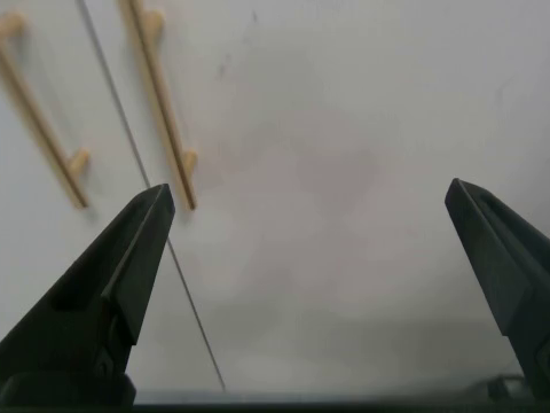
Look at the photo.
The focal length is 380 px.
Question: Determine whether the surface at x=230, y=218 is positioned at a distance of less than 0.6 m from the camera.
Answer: yep

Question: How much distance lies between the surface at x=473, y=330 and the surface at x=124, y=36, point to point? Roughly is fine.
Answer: 45 cm

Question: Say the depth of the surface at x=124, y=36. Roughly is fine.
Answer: 20 cm

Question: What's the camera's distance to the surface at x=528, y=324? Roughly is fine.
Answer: 9 cm

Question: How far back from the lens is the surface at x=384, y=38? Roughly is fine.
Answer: 19 cm

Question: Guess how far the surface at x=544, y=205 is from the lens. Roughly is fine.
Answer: 28 cm

